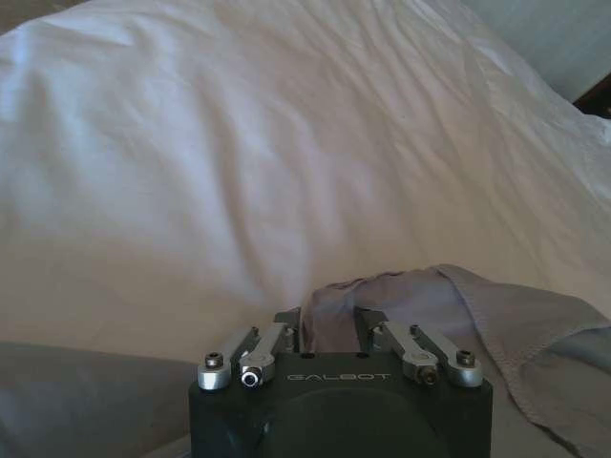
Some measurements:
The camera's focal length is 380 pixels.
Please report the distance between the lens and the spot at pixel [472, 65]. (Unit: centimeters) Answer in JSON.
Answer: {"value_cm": 75.9}
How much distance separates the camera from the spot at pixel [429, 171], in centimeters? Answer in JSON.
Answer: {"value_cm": 38.5}
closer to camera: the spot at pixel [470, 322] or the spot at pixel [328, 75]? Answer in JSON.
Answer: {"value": "spot at pixel [470, 322]"}
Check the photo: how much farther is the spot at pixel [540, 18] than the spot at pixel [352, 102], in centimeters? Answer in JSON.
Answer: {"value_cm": 228.7}
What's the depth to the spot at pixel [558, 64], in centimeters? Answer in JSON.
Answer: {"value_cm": 284.8}
